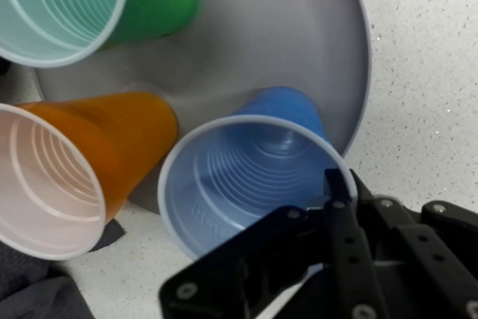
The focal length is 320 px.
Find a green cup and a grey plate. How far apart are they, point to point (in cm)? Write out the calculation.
Green cup: pixel (55, 31), depth ≈ 17.1 cm
Grey plate: pixel (256, 44), depth ≈ 24.5 cm
Offset across the image ≈ 10.2 cm
Depth offset = 24.5 - 17.1 = 7.4 cm
Straight-line distance = sqrt(offset across the image^2 + depth offset^2) = sqrt(10.2^2 + 7.4^2) = 12.6 cm
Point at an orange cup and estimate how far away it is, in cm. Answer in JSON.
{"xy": [118, 126], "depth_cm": 19.4}
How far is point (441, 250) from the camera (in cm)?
8.9
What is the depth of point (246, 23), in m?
0.241
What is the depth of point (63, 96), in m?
0.274
